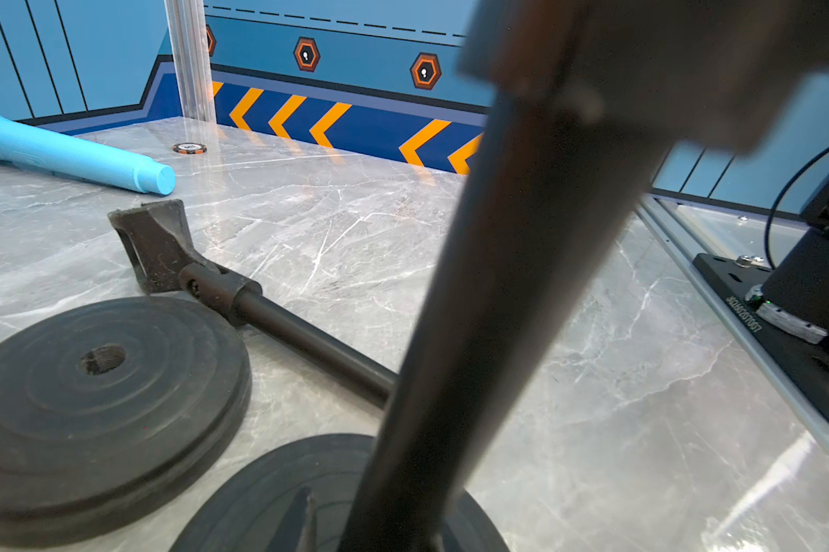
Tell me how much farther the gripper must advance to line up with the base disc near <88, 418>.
3.4 centimetres forward.
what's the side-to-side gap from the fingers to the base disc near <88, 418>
Roughly 9.9 centimetres left.
